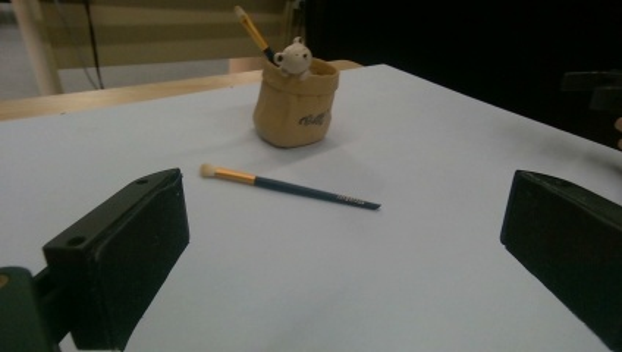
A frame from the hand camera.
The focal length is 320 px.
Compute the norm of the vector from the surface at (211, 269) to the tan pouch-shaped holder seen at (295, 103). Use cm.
17.3
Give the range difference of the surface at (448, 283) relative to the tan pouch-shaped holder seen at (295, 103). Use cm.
-8.5
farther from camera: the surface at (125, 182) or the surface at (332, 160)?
surface at (332, 160)
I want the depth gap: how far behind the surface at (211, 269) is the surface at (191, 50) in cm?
139.8
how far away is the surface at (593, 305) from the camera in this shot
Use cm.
6.8
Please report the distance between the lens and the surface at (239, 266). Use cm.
20.3
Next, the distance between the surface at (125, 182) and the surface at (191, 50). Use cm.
155.9
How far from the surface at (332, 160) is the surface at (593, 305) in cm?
26.8
